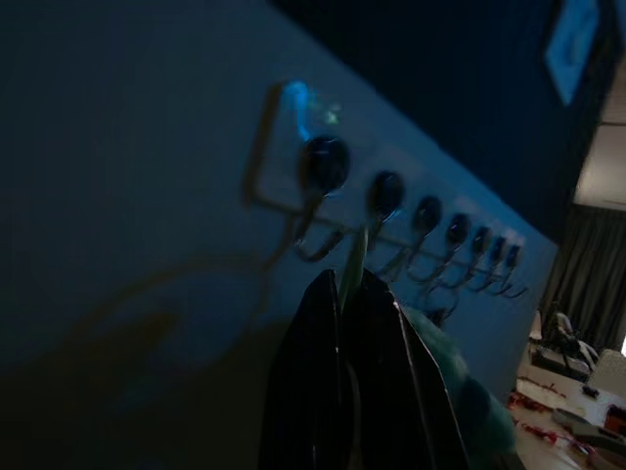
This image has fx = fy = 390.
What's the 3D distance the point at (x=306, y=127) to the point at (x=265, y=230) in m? Approx. 0.036 meters.
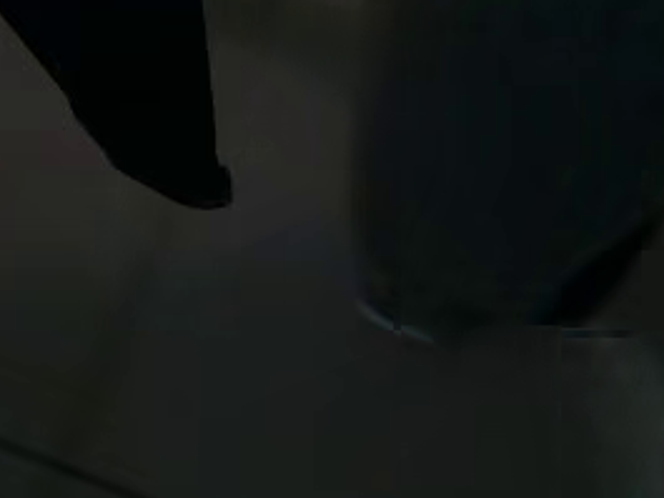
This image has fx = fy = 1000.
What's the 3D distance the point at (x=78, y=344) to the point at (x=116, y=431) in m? Approx. 0.054 meters.
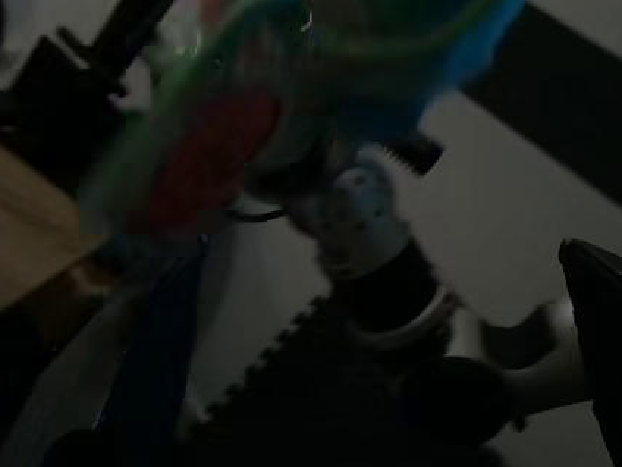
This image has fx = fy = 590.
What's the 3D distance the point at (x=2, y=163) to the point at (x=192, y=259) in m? Approx. 0.406 meters.
